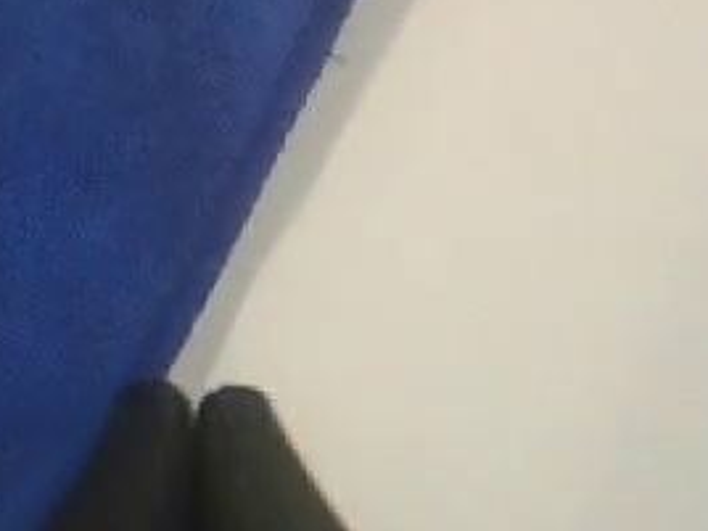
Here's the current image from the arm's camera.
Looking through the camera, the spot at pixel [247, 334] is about 9in away.
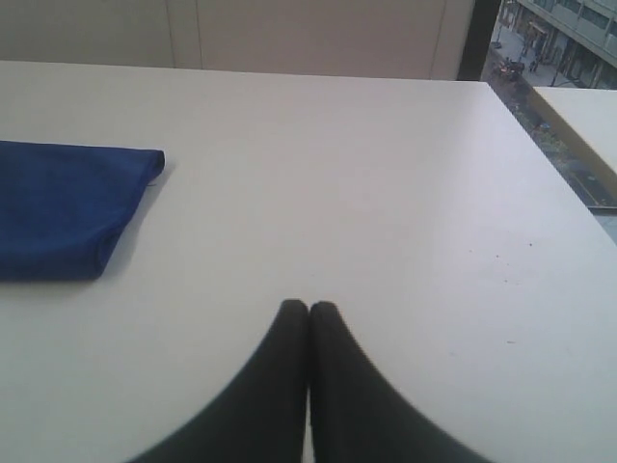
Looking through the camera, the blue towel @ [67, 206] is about 16in away.
